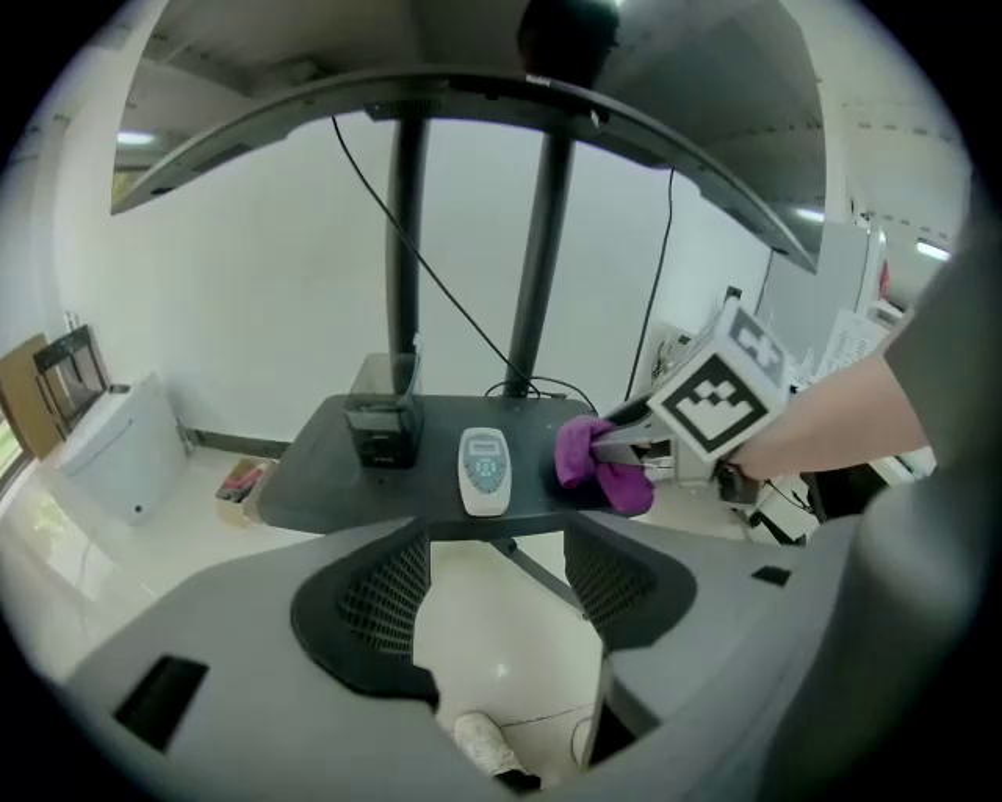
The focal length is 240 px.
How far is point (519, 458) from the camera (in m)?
0.30
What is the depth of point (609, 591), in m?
0.08
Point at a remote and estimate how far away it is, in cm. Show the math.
Location: (486, 466)
Edges: (459, 472), (511, 472)
Size in pixels = 511 − 459 = 52 px
Real size ≈ 5.6 cm
Depth = focal length × real size / size in pixels = 240 × 5.6 / 52 = 25.8 cm
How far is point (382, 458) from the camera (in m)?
0.25
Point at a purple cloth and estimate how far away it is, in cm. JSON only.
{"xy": [628, 489], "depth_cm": 24.7}
